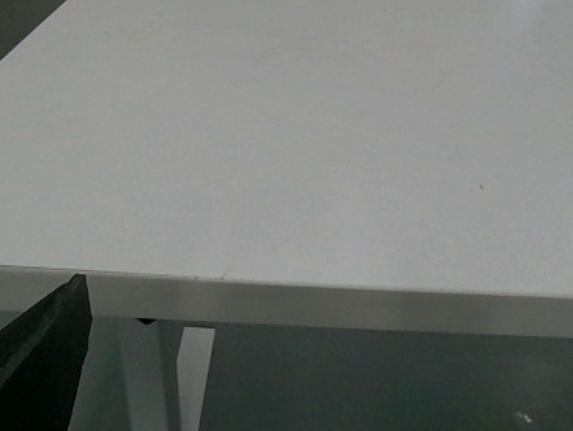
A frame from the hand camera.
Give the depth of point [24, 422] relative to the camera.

That's 8.1 cm.

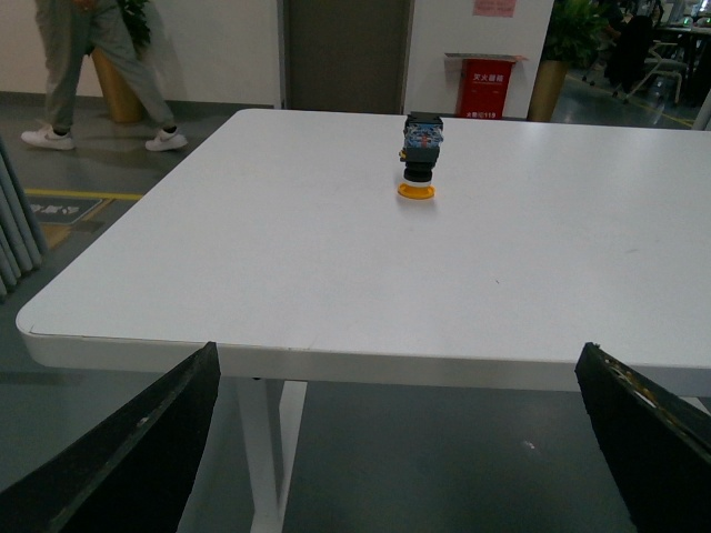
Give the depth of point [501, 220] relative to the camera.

That's 43.6 cm.

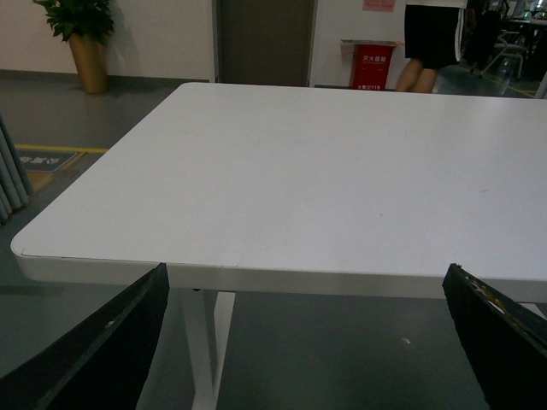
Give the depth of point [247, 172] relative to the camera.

That's 40.9 cm.

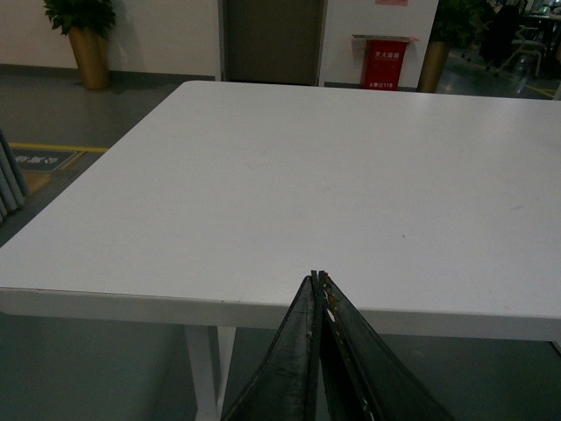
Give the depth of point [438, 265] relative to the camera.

That's 27.6 cm.

